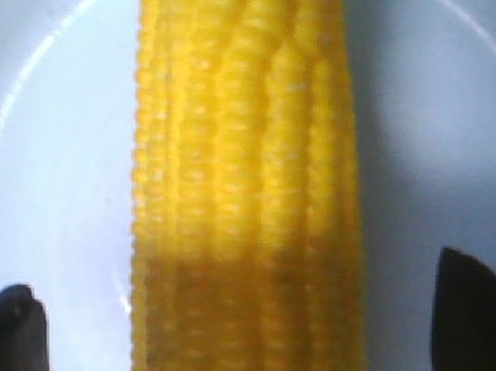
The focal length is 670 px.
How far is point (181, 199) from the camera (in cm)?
13.0
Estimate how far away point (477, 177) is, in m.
0.154
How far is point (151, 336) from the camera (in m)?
0.133
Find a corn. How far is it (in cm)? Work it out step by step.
Position in the image: (250, 357)
Edge pixels: (134, 160), (355, 160)
Apparent size = 355 − 134 = 221 px
Real size ≈ 4.5 cm
Depth = focal length × real size / apparent size = 670 × 4.5 / 221 = 13.6 cm
